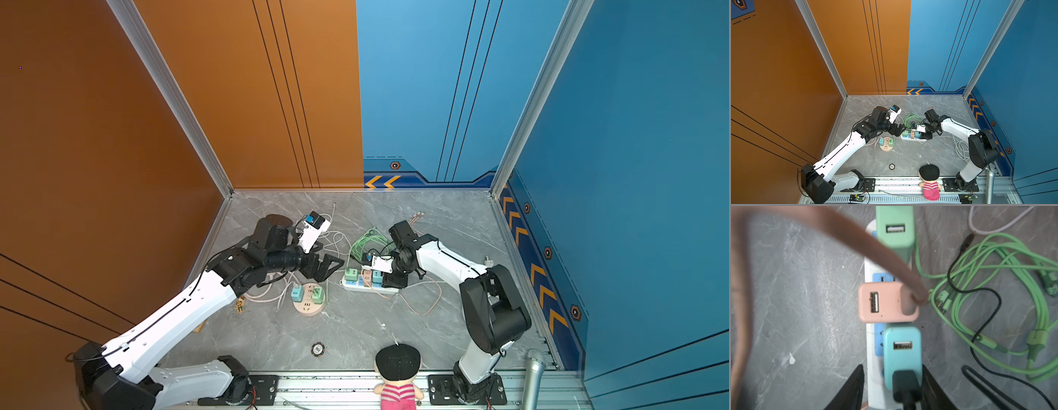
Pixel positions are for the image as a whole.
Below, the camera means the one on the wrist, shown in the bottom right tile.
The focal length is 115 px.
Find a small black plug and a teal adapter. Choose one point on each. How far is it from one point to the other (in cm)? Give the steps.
Small black plug: pixel (905, 382), depth ≈ 6.7 cm
Teal adapter: pixel (901, 340), depth ≈ 7.6 cm
Offset across the image ≈ 2.0 cm
Depth offset = 7.6 - 6.7 = 0.9 cm
Total distance = √(offset across the image² + depth offset²) = √(2.0² + 0.9²) = 2.2 cm
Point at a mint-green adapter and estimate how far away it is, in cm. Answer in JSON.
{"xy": [894, 232], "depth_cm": 7.3}
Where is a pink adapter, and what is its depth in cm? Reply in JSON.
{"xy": [886, 302], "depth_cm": 7.3}
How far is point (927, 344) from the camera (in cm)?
15.1
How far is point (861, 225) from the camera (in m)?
0.149
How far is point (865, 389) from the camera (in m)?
0.147
